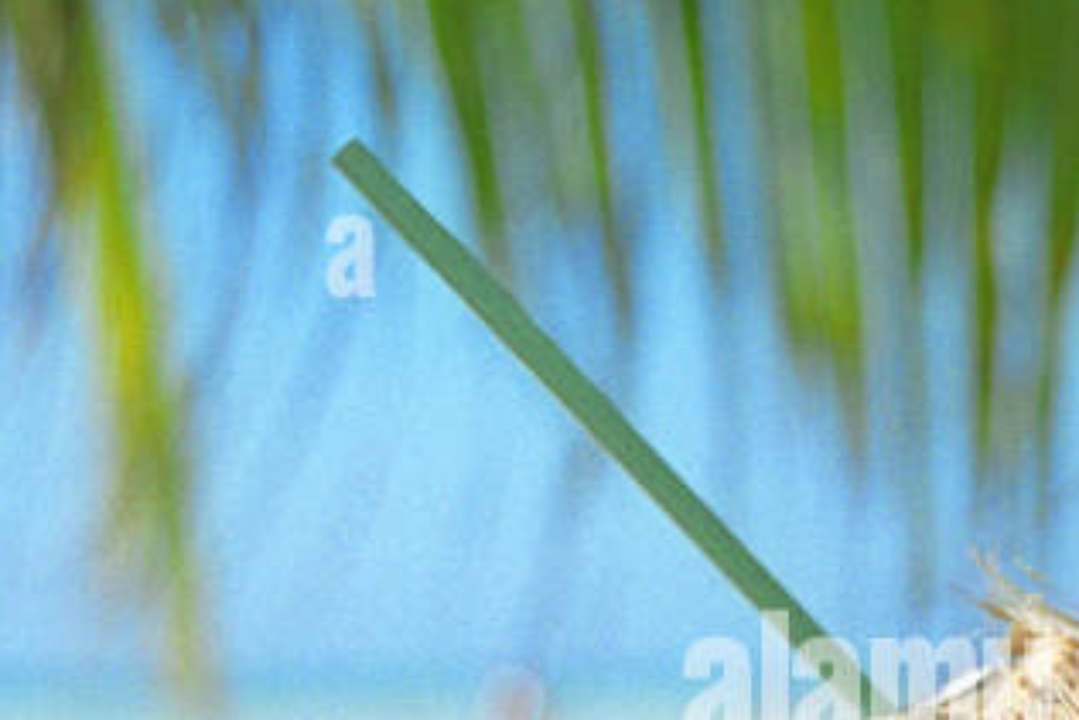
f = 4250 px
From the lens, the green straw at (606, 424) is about 45.3 centimeters away.
